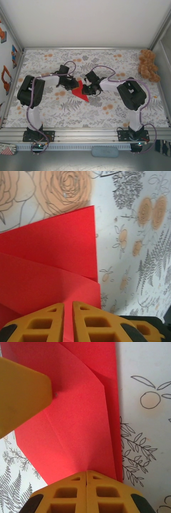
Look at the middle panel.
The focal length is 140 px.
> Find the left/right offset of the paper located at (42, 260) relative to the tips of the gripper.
Left: 0.6 in
